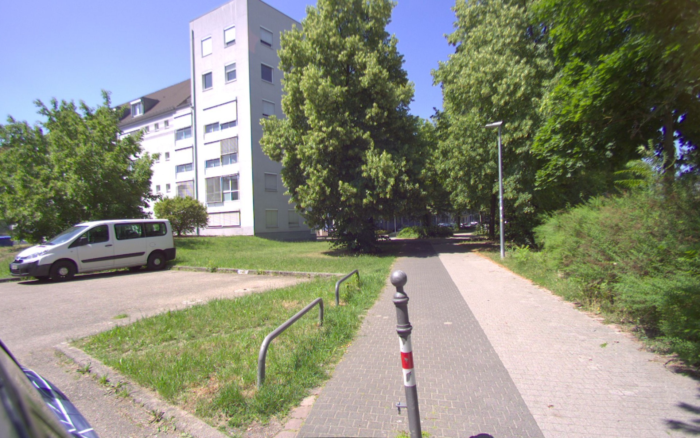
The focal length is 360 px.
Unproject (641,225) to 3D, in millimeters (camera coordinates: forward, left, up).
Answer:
(4922, -4021, -96)

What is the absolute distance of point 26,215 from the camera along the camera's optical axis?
16747mm

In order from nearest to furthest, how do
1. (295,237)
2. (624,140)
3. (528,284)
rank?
(528,284)
(624,140)
(295,237)

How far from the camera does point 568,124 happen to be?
29.5 feet

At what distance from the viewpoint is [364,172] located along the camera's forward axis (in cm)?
1432

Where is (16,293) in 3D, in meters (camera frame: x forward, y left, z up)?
(9.26, 8.36, -1.87)

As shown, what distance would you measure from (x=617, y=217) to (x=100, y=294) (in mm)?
10644

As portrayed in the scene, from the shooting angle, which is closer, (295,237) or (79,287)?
(79,287)

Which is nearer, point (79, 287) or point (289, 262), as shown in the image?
point (79, 287)

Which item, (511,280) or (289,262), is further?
(289,262)

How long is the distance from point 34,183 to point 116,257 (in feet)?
28.4

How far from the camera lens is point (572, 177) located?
31.8 ft

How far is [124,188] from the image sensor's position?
832 inches

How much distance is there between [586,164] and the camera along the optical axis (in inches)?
351

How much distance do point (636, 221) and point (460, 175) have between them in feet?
32.9

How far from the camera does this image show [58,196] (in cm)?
1893

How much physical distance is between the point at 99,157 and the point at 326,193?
1441cm

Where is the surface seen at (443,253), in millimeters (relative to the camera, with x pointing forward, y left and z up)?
(16182, -4413, -1526)

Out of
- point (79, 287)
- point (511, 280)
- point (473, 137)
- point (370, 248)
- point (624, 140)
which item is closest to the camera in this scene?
point (511, 280)

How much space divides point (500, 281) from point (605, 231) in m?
2.76

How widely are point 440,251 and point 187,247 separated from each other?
13.5 m

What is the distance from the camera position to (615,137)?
10750 millimetres

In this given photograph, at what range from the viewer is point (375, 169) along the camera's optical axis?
14331 mm
